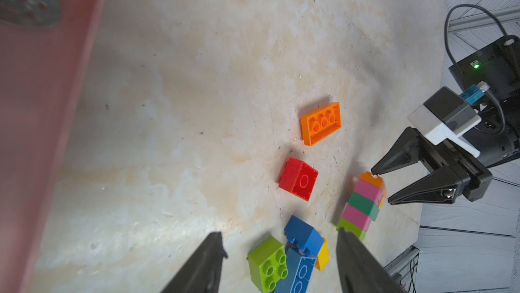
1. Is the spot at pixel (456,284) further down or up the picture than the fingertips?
Down.
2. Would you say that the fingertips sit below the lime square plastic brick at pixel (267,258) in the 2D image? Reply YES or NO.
NO.
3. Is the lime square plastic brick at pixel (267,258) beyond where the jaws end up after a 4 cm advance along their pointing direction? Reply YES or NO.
YES.
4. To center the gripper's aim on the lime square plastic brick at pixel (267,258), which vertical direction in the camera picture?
Down.
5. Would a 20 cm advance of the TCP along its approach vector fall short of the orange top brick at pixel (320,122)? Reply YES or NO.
NO.
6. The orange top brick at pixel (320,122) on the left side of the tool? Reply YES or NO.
NO.
